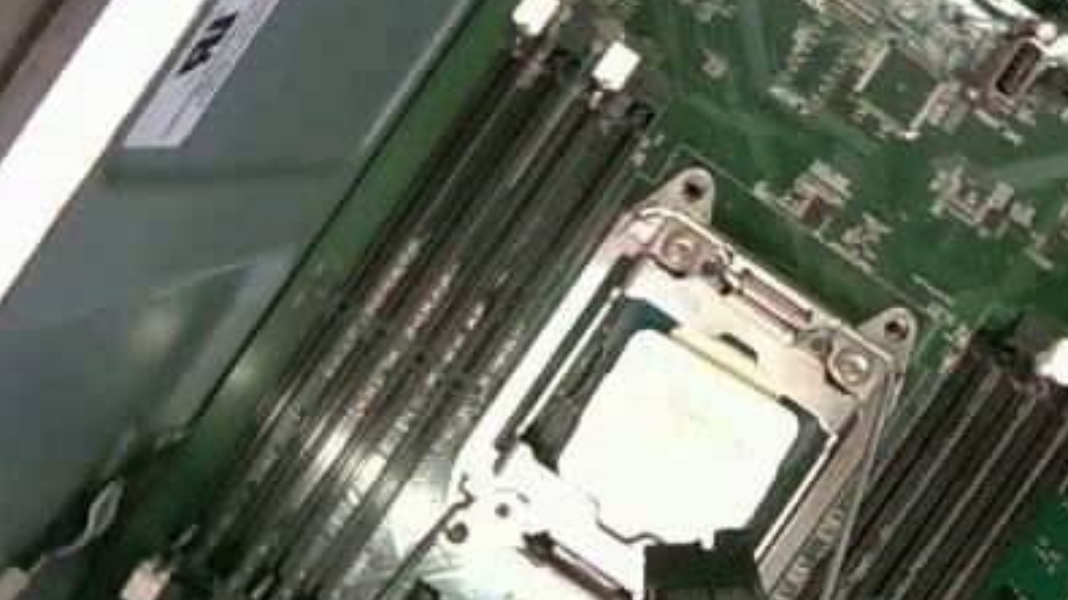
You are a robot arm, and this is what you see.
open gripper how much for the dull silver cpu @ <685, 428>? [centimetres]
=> 4.4 cm, roughly.
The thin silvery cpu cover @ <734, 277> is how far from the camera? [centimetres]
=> Estimated at 23.6 cm.
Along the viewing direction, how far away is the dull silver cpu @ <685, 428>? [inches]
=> It's roughly 9.2 in from the lens.
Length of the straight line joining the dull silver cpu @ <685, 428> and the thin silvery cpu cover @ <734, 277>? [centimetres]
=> It's about 3.4 cm.
